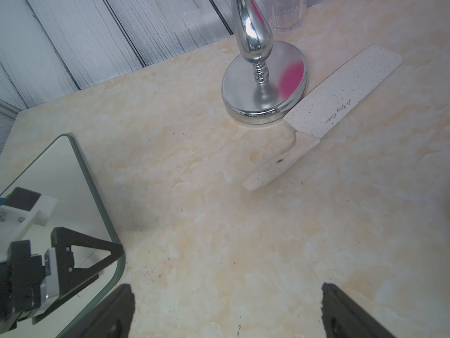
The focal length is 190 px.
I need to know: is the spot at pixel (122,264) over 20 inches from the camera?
No
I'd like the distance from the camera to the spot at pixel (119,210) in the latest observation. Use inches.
The image puts the spot at pixel (119,210) in the latest observation at a depth of 13.3 inches.
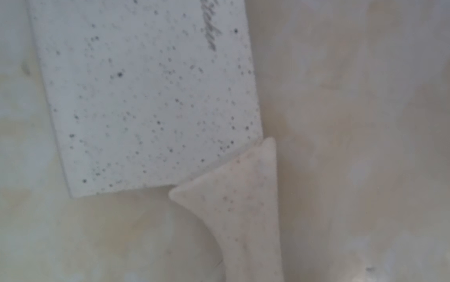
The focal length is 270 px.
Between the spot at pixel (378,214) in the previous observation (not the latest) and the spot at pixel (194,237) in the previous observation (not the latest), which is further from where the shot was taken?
Of the spot at pixel (194,237) in the previous observation (not the latest) and the spot at pixel (378,214) in the previous observation (not the latest), the more remote from the camera is the spot at pixel (194,237) in the previous observation (not the latest).
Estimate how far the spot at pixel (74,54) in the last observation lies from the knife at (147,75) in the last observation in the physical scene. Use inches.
distance from the knife at (147,75) in the last observation to the spot at pixel (74,54) in the last observation is roughly 0.9 inches
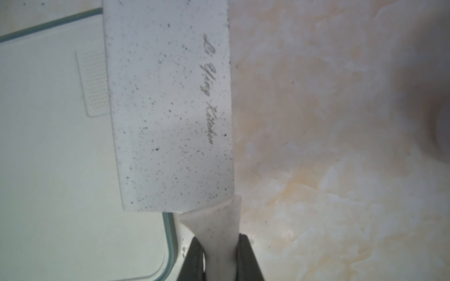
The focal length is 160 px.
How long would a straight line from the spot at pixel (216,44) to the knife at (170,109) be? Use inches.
The real-world distance between the spot at pixel (216,44) and the knife at (170,109) is approximately 1.6 inches.
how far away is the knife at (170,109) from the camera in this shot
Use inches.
The camera sees the knife at (170,109) at a depth of 3.4 inches.
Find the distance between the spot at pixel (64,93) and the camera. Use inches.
The distance between the camera and the spot at pixel (64,93) comes out to 6.8 inches.
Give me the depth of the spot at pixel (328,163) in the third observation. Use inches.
From where the picture was taken, the spot at pixel (328,163) in the third observation is about 6.2 inches away.
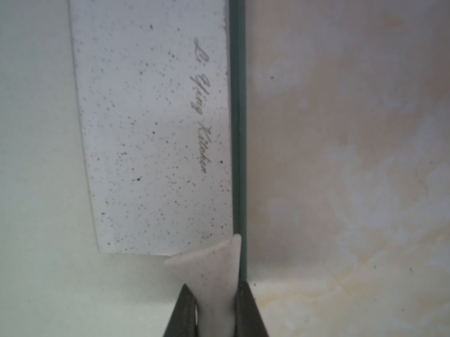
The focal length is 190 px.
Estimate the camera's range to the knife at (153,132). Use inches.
The distance between the camera and the knife at (153,132) comes out to 3.1 inches.
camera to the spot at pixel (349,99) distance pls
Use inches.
The spot at pixel (349,99) sits 3.7 inches from the camera.
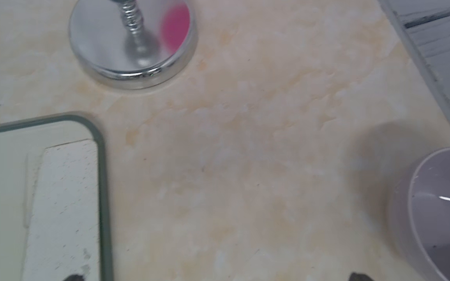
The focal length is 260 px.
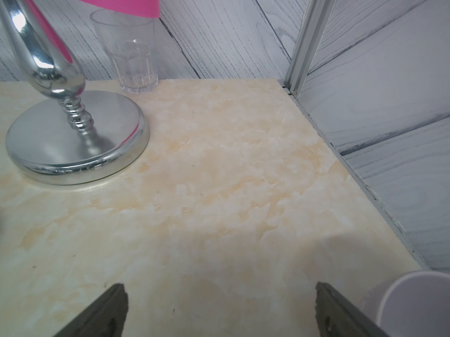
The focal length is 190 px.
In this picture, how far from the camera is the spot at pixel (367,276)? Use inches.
The spot at pixel (367,276) has a depth from the camera of 6.8 inches.
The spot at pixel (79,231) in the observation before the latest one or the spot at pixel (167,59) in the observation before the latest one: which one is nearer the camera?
Comparing how far the spot at pixel (79,231) in the observation before the latest one and the spot at pixel (167,59) in the observation before the latest one are from the camera, the nearer is the spot at pixel (79,231) in the observation before the latest one.
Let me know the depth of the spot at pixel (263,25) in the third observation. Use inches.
Relative to the camera, the spot at pixel (263,25) in the third observation sits at a depth of 6.3 inches.
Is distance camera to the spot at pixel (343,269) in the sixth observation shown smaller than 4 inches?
No
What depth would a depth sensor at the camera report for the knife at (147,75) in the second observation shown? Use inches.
The knife at (147,75) in the second observation shown sits 3.5 inches from the camera.
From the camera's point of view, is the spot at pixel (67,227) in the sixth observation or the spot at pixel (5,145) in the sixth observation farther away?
Of the spot at pixel (5,145) in the sixth observation and the spot at pixel (67,227) in the sixth observation, the more distant from the viewpoint is the spot at pixel (5,145) in the sixth observation.
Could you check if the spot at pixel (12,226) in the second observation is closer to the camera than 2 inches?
No
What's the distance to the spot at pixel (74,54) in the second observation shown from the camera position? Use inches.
The spot at pixel (74,54) in the second observation shown appears at a camera distance of 3.6 inches.
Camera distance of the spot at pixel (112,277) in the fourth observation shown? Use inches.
The distance from the camera to the spot at pixel (112,277) in the fourth observation shown is 3.8 inches.
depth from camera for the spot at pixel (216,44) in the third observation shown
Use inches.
The spot at pixel (216,44) in the third observation shown has a depth from the camera of 3.3 inches.
